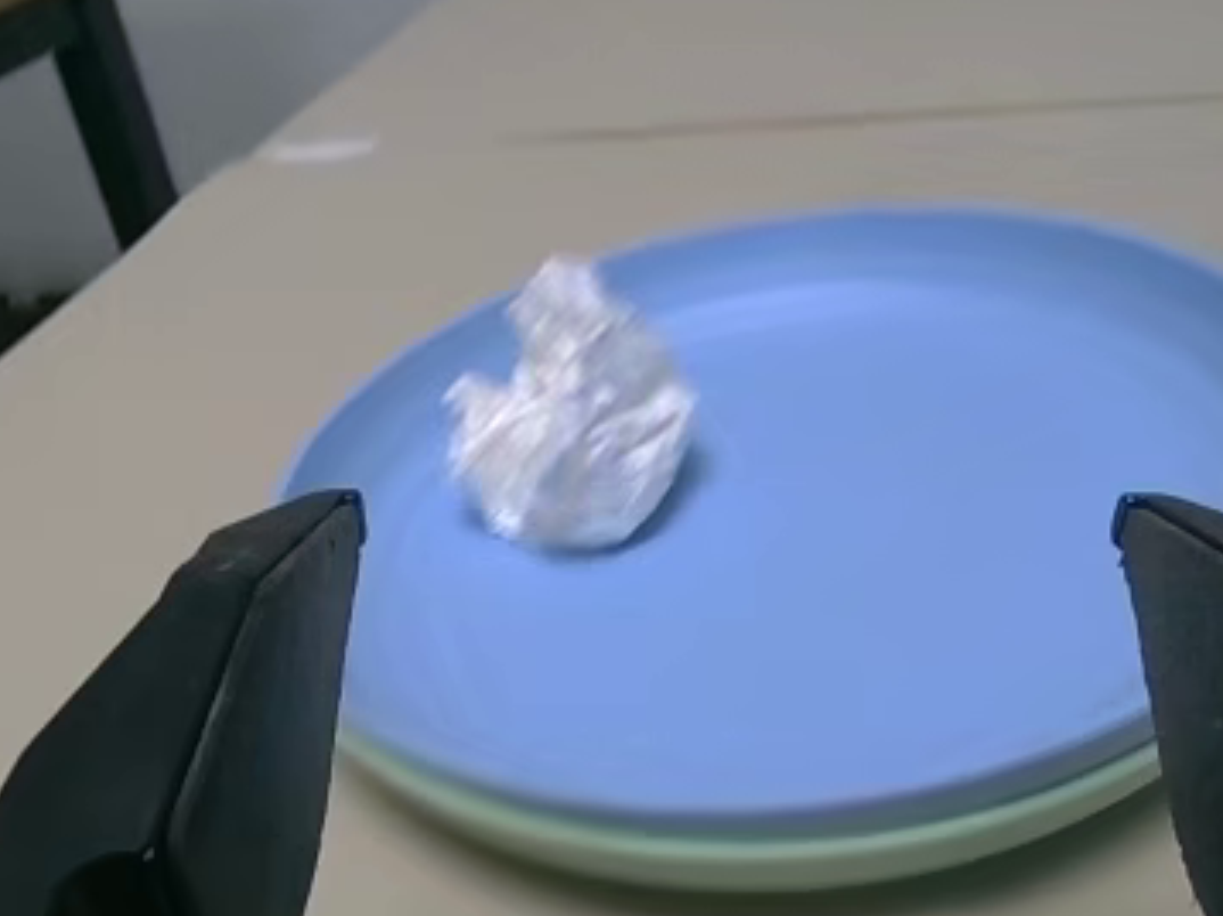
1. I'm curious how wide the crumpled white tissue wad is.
Something like 0.050 m.
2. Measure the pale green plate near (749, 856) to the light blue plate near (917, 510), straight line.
Straight line: 0.102 m.
